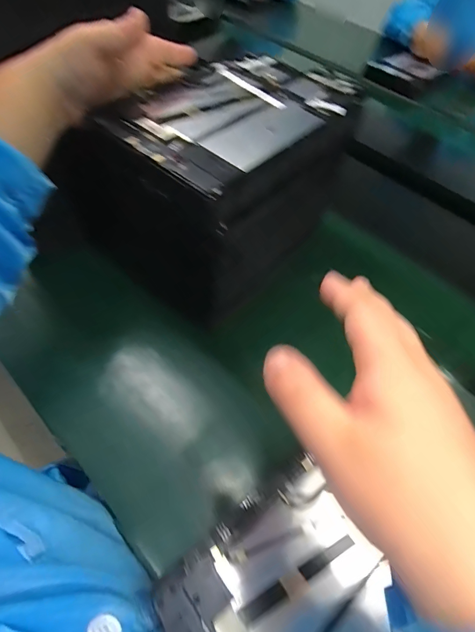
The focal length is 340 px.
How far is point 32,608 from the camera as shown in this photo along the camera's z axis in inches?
6.92

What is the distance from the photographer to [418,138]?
1.152 meters

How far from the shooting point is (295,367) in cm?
14.7

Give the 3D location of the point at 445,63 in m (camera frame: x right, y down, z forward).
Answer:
(0.631, -0.768, 1.041)

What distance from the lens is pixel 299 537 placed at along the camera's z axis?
252 mm

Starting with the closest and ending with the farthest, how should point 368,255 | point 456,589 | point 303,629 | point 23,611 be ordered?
point 456,589
point 23,611
point 303,629
point 368,255

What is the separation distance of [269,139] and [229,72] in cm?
11.2

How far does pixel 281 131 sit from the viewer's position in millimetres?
324

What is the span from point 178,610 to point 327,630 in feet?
0.322

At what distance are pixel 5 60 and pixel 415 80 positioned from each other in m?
0.986

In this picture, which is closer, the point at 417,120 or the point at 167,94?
the point at 167,94

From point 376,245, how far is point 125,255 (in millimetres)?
346

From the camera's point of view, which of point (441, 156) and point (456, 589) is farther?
point (441, 156)

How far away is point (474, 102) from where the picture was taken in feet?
3.345

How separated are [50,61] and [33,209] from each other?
11.9 centimetres

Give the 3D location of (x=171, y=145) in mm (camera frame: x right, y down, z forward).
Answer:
(-53, -136, 272)

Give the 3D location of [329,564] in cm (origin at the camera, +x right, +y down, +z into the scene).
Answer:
(6.5, 17.7, 24.4)

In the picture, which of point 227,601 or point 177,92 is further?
point 177,92

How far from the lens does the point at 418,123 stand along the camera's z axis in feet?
3.635

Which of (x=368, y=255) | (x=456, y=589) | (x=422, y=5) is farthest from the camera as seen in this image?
(x=422, y=5)

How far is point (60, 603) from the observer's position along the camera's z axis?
19.0 centimetres

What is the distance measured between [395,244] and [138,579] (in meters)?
0.494

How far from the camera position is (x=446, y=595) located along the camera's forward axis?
0.325 feet
